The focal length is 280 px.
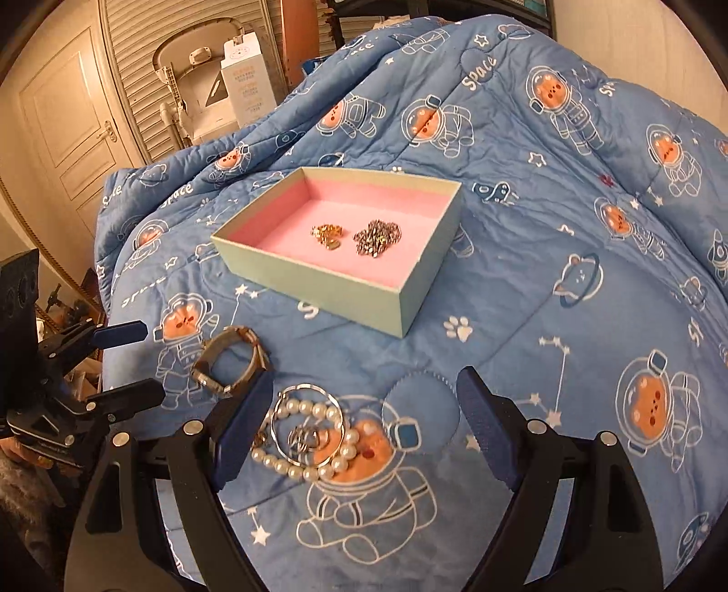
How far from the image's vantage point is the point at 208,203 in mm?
398

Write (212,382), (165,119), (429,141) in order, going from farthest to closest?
(165,119)
(429,141)
(212,382)

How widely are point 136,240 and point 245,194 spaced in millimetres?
210

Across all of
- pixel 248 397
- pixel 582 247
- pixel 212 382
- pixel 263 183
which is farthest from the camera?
pixel 263 183

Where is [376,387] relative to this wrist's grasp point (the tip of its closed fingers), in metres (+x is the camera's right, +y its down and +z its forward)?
(0.008, 0.024, 0.046)

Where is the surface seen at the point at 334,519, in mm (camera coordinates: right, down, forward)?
(-16, 127, 119)

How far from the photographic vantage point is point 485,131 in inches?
12.34

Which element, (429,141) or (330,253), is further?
(429,141)

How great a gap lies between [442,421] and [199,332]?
21.2 centimetres

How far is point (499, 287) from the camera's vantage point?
210mm

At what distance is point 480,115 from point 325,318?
0.340 m

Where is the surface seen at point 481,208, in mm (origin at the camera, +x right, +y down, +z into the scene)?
(133, -96, 286)

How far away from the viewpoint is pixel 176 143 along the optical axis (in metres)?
1.022

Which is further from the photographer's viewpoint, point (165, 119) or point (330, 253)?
point (165, 119)

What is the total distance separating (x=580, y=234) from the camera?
23.2 cm

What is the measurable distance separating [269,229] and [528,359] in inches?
11.49

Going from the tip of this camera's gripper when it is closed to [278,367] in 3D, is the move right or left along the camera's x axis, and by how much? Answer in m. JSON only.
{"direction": "left", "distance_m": 0.062}

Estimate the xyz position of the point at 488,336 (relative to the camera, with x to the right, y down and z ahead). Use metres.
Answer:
(0.091, 0.031, 0.186)

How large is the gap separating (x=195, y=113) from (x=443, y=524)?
5.401ft

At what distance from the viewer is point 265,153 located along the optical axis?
422 mm

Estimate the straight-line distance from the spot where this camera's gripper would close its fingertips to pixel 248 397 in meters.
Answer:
0.059

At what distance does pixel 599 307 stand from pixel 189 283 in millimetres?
400

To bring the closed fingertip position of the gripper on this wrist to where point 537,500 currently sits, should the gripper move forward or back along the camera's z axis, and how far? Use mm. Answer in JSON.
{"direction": "back", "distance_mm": 88}

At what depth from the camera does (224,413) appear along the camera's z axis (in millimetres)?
77

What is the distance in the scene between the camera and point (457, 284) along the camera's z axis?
22.1 cm

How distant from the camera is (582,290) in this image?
18.1 centimetres

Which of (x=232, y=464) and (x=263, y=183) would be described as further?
(x=263, y=183)
